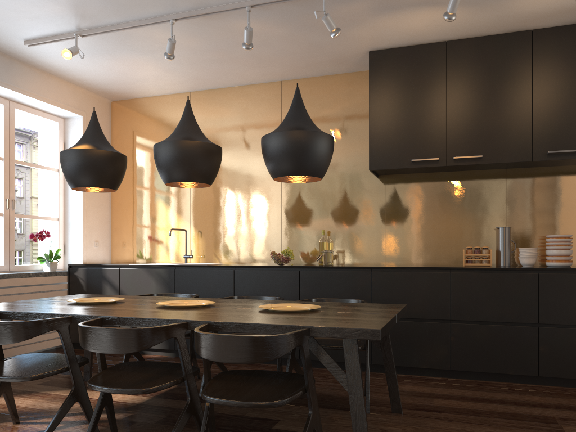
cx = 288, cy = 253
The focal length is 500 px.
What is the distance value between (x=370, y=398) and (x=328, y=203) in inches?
85.8

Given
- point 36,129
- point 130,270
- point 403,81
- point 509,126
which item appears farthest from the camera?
point 36,129

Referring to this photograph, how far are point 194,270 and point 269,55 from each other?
209 cm

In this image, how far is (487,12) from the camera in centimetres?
370

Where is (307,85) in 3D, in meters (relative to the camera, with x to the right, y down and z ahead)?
(0.20, -1.71, 5.06)

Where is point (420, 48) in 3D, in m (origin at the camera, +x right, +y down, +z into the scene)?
(1.13, -1.75, 4.24)

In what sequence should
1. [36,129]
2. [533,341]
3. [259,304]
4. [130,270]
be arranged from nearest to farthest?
1. [259,304]
2. [533,341]
3. [130,270]
4. [36,129]

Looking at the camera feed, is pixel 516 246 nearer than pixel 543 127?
No

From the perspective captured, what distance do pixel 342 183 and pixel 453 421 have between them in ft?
8.71

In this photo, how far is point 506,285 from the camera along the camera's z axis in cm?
381

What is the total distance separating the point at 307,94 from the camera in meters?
5.06

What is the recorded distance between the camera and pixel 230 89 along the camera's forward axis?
5.35 metres

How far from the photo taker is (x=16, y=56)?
14.8ft

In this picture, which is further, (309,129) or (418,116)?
(418,116)

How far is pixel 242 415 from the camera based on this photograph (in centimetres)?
306

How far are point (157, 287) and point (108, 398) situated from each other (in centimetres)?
230

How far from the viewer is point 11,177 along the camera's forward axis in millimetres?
4826

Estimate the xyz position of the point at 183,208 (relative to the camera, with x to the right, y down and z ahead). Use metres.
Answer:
(-1.16, -0.49, 5.53)

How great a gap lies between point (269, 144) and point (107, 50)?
8.46ft

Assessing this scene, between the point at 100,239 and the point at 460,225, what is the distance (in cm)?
389

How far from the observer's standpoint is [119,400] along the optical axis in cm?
336

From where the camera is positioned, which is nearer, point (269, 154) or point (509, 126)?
point (269, 154)

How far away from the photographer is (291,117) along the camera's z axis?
272 centimetres
